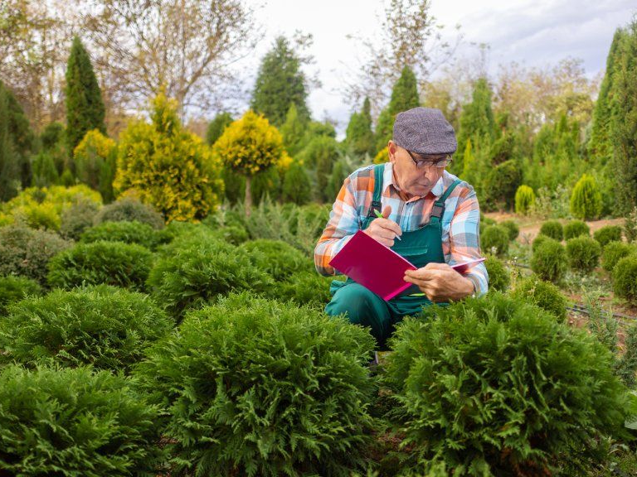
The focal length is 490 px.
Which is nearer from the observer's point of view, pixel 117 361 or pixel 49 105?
pixel 117 361

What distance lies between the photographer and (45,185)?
9.55m

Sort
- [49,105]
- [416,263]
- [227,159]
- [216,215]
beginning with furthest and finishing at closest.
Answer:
[49,105]
[227,159]
[216,215]
[416,263]

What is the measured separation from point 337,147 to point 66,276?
39.1ft

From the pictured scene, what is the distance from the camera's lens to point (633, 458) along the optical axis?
2.15 m

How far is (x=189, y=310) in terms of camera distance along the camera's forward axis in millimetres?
3225

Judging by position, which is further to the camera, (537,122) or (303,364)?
(537,122)

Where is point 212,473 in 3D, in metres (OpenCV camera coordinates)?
(-0.39, 0.87, 1.82)

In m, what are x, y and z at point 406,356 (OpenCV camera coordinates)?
(0.35, 0.47, 1.93)

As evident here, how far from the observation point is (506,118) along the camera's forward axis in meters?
14.2

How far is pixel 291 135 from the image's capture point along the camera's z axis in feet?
64.5

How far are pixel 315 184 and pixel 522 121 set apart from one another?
43.4 ft

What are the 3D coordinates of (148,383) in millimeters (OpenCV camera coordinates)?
(-699, 599, 2031)

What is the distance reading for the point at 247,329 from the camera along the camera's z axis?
202cm

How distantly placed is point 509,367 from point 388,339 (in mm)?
572

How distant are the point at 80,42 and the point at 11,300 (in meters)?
11.3

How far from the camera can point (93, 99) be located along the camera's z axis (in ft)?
42.5

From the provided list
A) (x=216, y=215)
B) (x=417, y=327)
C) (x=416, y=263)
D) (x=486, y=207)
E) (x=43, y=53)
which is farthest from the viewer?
(x=43, y=53)

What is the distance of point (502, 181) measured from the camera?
1203 cm

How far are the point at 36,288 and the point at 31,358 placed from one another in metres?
1.81

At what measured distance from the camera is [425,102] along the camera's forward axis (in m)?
20.9

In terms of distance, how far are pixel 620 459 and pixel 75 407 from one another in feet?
7.48
